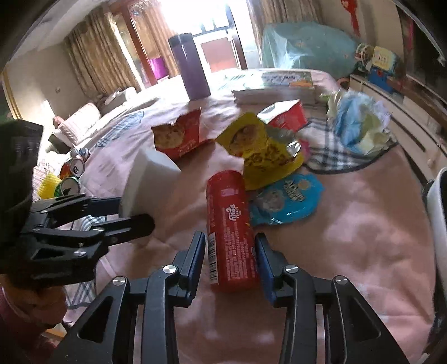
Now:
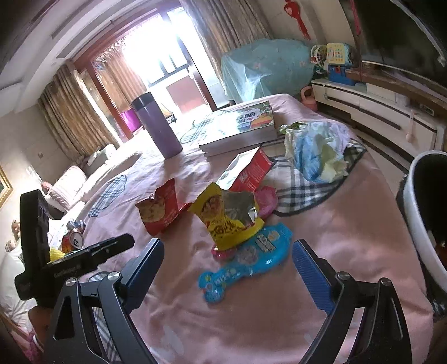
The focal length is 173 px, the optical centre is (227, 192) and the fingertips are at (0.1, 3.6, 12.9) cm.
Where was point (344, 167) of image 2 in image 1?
[385, 140]
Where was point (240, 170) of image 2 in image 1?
[278, 113]
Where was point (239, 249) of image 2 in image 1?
[262, 192]
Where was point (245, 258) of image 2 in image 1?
[269, 202]
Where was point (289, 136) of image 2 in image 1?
[334, 96]
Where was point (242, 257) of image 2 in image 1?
[264, 200]
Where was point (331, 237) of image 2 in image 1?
[360, 207]
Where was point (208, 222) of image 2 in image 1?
[239, 152]
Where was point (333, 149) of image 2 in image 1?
[378, 119]
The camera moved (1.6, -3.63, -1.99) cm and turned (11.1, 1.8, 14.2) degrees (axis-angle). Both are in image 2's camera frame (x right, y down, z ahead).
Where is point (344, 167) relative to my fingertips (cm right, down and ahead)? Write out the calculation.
Match in image 1: (385, 140)
Lens distortion: too large to triangulate
Depth by eye ≈ 13.9 cm
Right of the camera ≈ 11.5 cm
Down from the camera ≈ -2.5 cm
Offset = (right, down, depth) - fingertips = (11.5, -2.5, 13.9) - (0.1, 3.6, 12.9) = (11.4, -6.1, 1.0) cm
Would the fingertips close on that exact spot? no
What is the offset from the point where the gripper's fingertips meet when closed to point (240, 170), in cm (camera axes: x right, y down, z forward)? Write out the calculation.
Match in image 1: (278, 113)
Lens distortion: too large to triangulate
Depth by eye ≈ 20.5 cm
Right of the camera = (x - centre x) * depth / focal length = (240 - 227) * 20.5 / 173 = 1.5 cm
Down from the camera = (y - centre y) * depth / focal length = (170 - 192) * 20.5 / 173 = -2.6 cm
Offset = (right, down, depth) - fingertips = (1.5, -2.6, 20.5) - (0.1, 3.6, 12.9) = (1.4, -6.2, 7.6) cm
Would the fingertips close on that exact spot? no
